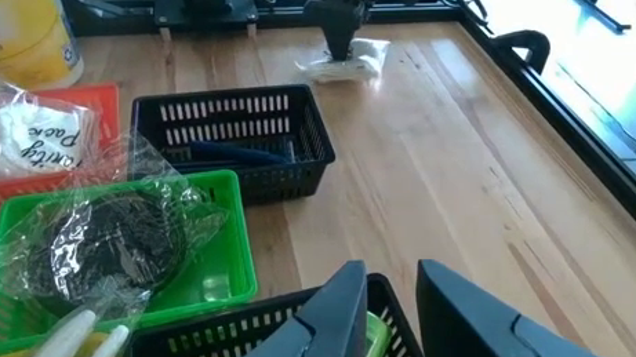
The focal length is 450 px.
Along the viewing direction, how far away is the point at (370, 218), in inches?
15.2 in or so.
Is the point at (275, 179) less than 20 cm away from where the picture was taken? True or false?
false
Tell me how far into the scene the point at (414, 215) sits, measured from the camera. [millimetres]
The point at (414, 215) sits about 390 mm away.
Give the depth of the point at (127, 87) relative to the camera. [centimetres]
50.9 cm or so.
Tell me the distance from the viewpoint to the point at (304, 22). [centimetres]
Somewhere near 62.7 cm.
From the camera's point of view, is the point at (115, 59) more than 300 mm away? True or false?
true
